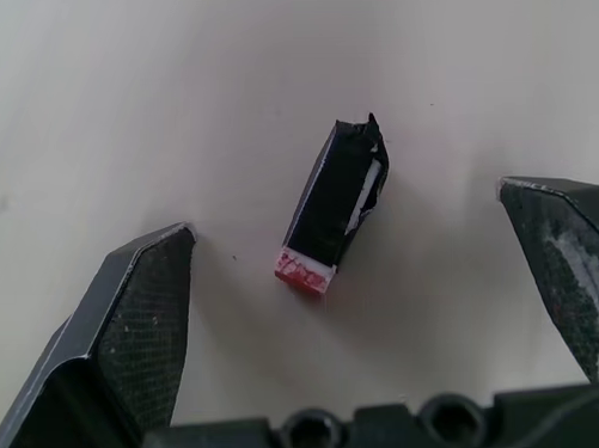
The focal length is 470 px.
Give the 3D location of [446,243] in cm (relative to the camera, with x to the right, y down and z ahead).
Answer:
(3.2, 0.4, 10.5)

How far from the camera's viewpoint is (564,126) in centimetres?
11.4

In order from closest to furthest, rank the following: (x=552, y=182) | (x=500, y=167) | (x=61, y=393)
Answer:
(x=61, y=393)
(x=552, y=182)
(x=500, y=167)

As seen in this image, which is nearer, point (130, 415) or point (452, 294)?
point (130, 415)

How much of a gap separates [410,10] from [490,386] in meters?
0.093

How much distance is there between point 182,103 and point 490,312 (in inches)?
3.43

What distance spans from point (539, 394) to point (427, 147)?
0.223ft

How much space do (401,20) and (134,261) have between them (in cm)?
9.1

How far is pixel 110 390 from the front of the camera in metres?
0.064

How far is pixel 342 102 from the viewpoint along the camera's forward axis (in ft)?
0.373

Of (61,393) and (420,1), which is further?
(420,1)

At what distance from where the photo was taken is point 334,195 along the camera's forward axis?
0.098 metres

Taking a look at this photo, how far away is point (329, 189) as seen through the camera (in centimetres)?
9.8

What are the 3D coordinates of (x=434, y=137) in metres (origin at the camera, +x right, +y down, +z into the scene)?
(0.032, -0.020, 0.111)

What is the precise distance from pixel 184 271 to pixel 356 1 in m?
0.082

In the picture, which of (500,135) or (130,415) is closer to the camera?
(130,415)

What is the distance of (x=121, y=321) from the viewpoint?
0.224ft

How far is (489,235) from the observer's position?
0.106 metres

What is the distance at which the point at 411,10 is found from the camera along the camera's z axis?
0.121 meters

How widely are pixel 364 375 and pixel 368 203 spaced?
0.036m

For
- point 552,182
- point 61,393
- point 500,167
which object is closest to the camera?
point 61,393

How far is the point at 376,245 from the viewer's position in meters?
0.106

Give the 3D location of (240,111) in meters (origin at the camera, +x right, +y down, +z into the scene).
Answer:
(-0.015, -0.028, 0.116)
